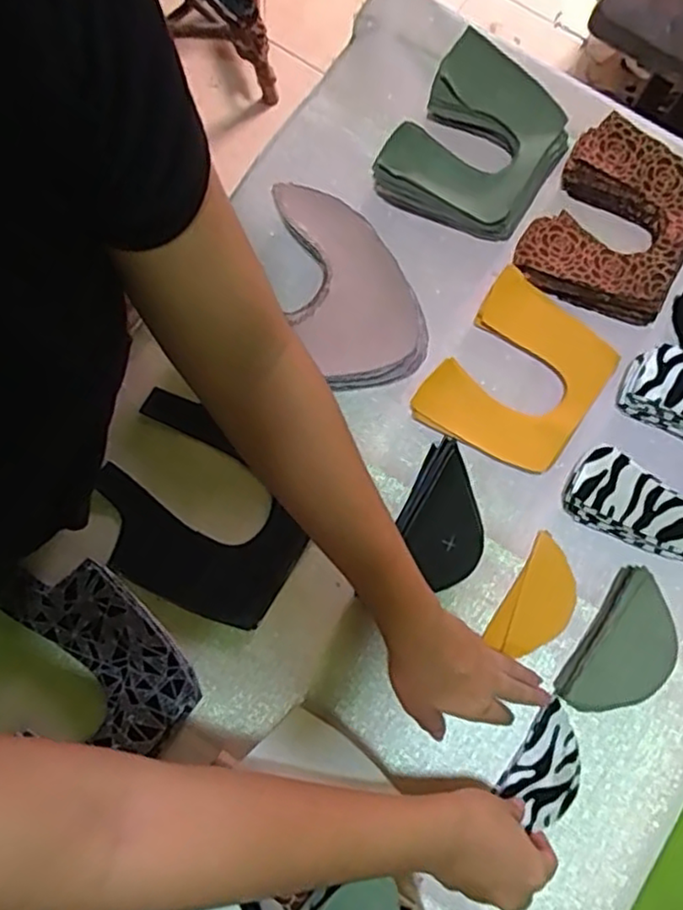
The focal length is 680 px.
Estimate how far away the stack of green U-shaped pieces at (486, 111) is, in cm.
61.5
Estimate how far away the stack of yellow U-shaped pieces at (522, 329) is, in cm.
57.9
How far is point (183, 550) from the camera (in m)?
0.560
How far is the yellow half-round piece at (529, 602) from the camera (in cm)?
55.6
